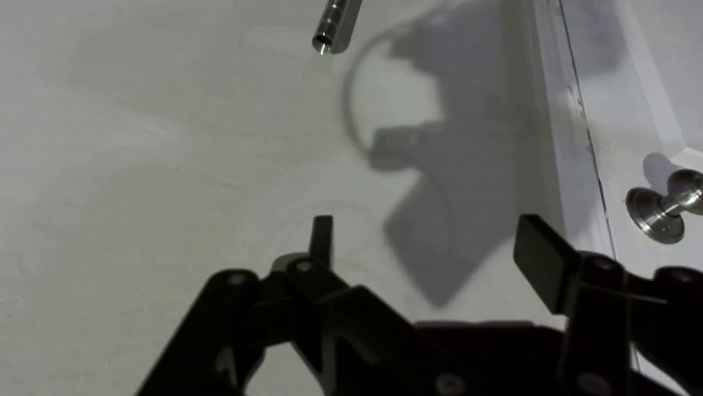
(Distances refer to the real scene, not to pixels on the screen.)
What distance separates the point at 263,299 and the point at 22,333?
0.802ft

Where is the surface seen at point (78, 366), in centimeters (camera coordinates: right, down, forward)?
(-17.8, 10.7, 26.0)

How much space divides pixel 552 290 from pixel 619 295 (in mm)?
39

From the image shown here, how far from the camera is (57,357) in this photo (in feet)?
0.854

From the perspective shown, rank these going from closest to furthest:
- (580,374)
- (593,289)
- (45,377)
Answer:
(580,374)
(593,289)
(45,377)

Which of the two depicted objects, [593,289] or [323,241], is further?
[323,241]

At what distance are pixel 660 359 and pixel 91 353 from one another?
0.304 meters

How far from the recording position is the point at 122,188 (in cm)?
29.8

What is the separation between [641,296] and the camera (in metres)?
0.113

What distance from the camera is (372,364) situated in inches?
3.12

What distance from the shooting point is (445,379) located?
0.071 m

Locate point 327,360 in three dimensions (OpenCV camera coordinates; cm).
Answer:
(-0.7, 4.1, 10.3)

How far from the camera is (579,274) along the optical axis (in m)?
0.116

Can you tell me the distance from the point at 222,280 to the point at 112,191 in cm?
23.3

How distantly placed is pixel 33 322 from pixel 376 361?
0.946ft

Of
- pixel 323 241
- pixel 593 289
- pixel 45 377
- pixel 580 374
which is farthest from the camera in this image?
pixel 45 377

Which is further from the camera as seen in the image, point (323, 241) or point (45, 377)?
point (45, 377)

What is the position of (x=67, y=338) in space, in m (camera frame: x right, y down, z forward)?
(-0.187, 0.091, 0.265)

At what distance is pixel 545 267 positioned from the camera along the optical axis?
0.140 m

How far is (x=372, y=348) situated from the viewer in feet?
0.268

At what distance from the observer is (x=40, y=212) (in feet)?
0.938

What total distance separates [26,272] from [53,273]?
0.017 meters
